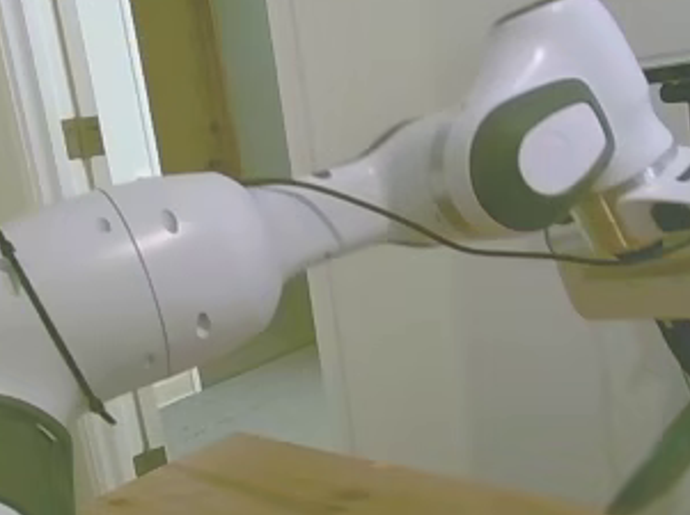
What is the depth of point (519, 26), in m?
0.58
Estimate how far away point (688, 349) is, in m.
0.70
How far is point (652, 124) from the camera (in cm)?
61.2
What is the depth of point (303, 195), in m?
0.61
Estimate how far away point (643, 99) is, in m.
0.61
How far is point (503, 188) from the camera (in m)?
0.55
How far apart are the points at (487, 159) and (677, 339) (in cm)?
25.2
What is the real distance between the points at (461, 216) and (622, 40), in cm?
15.9
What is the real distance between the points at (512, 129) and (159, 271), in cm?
23.3
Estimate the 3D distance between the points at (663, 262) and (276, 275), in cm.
30.2
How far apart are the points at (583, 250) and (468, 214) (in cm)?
16.3
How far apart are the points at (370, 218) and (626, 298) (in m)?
0.21
